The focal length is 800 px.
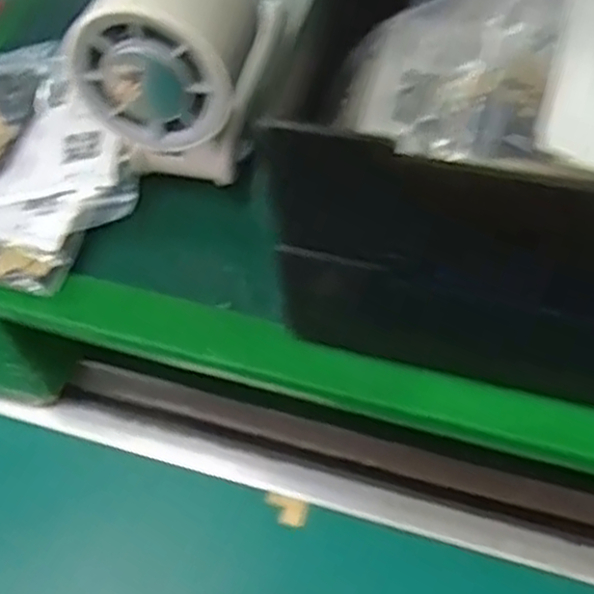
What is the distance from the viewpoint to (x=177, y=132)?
0.30 meters

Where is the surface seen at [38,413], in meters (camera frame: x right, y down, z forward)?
(-0.131, 0.059, 0.405)

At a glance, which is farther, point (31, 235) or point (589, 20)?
point (31, 235)

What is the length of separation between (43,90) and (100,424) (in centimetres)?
16.7

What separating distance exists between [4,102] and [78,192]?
76mm

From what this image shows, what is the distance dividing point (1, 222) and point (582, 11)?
22.8 centimetres

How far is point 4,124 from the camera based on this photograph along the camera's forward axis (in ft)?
1.17

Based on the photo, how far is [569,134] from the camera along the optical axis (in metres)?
0.22

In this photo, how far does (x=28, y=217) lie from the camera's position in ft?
1.07

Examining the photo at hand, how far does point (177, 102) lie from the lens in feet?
0.96

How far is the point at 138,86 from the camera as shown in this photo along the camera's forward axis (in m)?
0.29

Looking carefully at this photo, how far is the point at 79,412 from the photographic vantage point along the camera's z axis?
0.41 metres

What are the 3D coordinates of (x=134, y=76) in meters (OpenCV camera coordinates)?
(-0.059, -0.080, 0.288)

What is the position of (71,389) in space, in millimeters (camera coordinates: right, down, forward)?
(-117, 48, 413)

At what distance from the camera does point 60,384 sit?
40.6 cm

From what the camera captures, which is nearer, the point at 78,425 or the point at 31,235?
the point at 31,235

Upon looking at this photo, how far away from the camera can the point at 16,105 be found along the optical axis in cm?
36.1

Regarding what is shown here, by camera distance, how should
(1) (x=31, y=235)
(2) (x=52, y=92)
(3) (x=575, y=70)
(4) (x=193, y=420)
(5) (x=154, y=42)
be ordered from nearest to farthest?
(3) (x=575, y=70)
(5) (x=154, y=42)
(1) (x=31, y=235)
(2) (x=52, y=92)
(4) (x=193, y=420)

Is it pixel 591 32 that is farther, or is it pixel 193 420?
pixel 193 420

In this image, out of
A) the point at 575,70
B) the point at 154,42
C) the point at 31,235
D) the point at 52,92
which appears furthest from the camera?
the point at 52,92

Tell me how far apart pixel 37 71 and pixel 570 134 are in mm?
254

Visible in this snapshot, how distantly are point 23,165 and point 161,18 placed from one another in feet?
0.35

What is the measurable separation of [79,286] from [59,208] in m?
0.03
